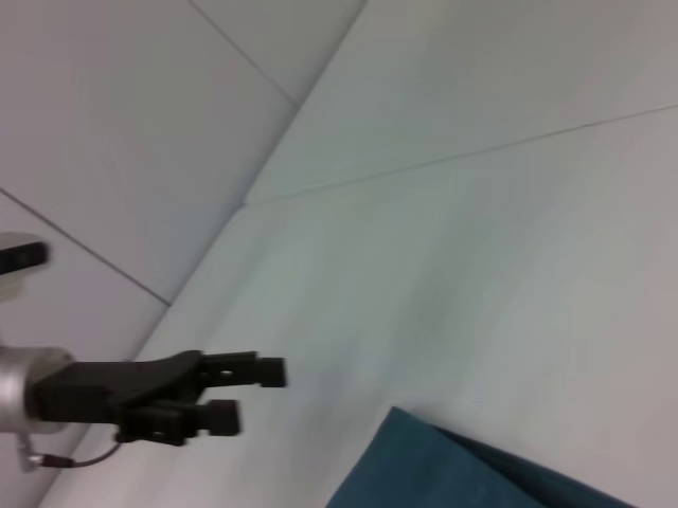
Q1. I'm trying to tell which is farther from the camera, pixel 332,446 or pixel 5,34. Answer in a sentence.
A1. Between pixel 332,446 and pixel 5,34, the more distant from the lens is pixel 5,34.

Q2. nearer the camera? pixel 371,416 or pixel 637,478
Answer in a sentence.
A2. Of the two, pixel 371,416 and pixel 637,478, the one nearest the camera is pixel 637,478.

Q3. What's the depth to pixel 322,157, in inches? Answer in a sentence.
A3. The camera sees pixel 322,157 at a depth of 33.2 inches.

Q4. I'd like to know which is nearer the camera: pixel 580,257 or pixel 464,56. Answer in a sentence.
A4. Looking at pixel 580,257 and pixel 464,56, the camera sits closer to pixel 580,257.

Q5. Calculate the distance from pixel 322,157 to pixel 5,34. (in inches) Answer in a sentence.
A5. The Euclidean distance from pixel 322,157 to pixel 5,34 measures 16.5 inches.

